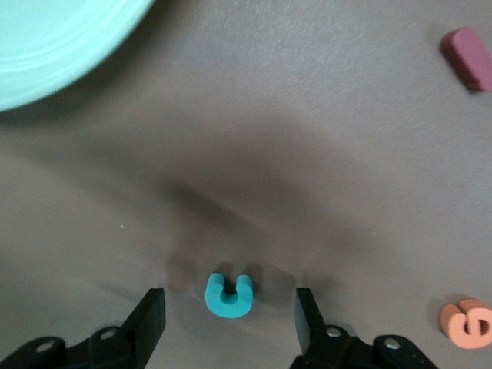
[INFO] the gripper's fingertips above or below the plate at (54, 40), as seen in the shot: below
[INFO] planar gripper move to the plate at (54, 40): 6.4 cm to the left, then 12.3 cm up
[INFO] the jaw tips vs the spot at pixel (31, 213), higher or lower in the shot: lower
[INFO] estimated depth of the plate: 11.3 cm
